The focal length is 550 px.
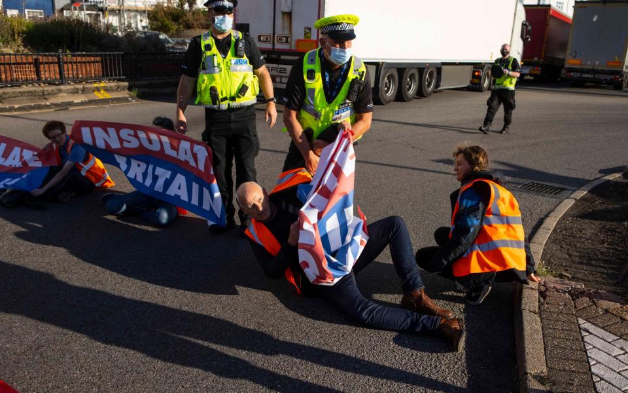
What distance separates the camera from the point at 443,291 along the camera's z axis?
13.9ft

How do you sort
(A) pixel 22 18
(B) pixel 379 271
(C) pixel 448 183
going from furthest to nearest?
(A) pixel 22 18 → (C) pixel 448 183 → (B) pixel 379 271

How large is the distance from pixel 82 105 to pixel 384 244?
11134mm

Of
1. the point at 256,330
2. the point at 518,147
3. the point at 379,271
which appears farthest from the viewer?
the point at 518,147

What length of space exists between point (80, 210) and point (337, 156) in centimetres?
347

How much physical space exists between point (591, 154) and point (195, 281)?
8.17 m

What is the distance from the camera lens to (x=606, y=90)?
81.5 ft

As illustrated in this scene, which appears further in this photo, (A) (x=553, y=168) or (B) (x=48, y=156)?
(A) (x=553, y=168)

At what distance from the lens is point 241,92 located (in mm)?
4941

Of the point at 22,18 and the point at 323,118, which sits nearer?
the point at 323,118

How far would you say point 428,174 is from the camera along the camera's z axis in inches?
312

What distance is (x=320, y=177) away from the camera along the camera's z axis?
3578 mm

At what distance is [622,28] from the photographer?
24.0 meters

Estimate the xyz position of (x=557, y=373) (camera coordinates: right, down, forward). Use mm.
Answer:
(1382, 1006, 3107)

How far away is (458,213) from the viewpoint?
389 cm

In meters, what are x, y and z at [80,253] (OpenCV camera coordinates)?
(-2.04, 0.49, 4.76)

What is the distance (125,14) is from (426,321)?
50.9 metres

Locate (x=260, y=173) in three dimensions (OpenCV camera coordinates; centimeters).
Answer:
(-74, -32, 755)

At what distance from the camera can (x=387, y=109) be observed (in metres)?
14.8

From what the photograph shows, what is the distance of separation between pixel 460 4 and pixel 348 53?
580 inches

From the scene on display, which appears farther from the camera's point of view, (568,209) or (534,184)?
(534,184)

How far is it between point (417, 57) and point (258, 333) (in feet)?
46.1

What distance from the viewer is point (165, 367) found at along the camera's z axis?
3184 mm
